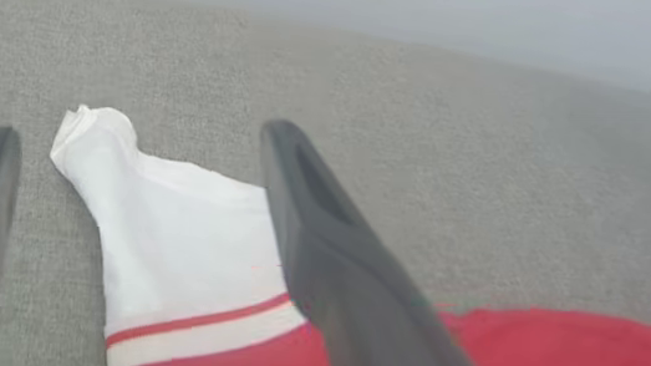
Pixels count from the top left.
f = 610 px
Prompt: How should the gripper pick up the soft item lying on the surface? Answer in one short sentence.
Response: Pinch a raised fold or edge gently and lift slowly so the fabric doesn't slip or snag.

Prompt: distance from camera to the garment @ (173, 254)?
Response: 0.266 m from the camera.

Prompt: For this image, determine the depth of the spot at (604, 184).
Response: 0.454 m, roughly.

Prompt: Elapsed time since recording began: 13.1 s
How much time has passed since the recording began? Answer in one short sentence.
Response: 13.1 seconds have passed since the recording began.

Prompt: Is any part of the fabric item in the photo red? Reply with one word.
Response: Yes

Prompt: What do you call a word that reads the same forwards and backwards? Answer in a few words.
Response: A palindrome

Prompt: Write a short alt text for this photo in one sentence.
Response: Dark gripper fingers reach over a white and red piece of clothing on a grey textured surface.

